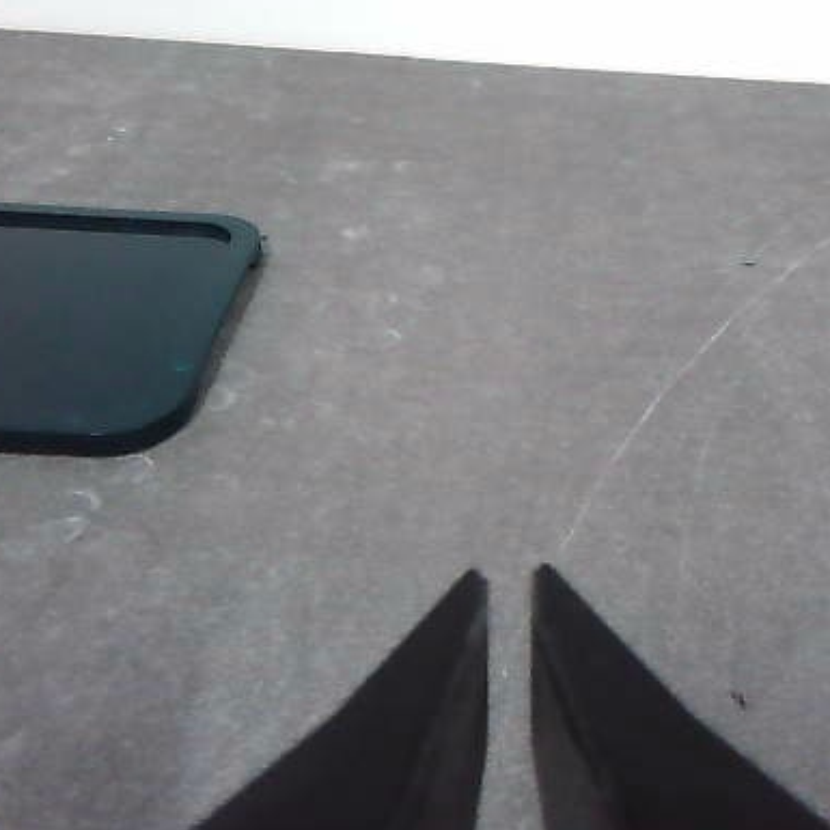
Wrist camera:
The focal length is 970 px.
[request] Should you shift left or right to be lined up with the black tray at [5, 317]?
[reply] left
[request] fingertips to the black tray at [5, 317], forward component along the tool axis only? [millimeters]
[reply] 243
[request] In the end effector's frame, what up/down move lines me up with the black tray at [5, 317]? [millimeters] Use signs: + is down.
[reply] 43
